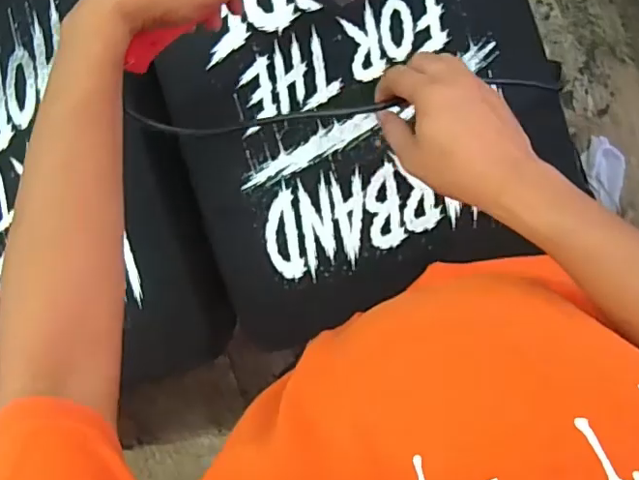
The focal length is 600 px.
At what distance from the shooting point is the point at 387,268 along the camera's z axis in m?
0.634

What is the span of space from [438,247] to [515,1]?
0.273m

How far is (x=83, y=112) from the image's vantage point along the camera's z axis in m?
0.328

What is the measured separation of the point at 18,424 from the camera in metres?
0.273

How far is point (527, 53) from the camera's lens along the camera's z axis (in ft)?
1.860

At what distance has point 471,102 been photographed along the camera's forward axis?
387 mm

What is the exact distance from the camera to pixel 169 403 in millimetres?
1696

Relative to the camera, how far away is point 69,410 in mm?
290

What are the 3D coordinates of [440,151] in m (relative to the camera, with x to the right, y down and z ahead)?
(0.080, -0.059, 0.389)

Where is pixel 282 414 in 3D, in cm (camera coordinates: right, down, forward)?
(-2.1, 10.0, 33.2)

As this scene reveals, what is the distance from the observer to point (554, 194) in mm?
372

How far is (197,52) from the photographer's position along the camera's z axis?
633 millimetres

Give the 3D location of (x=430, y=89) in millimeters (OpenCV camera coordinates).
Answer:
(74, -102, 392)
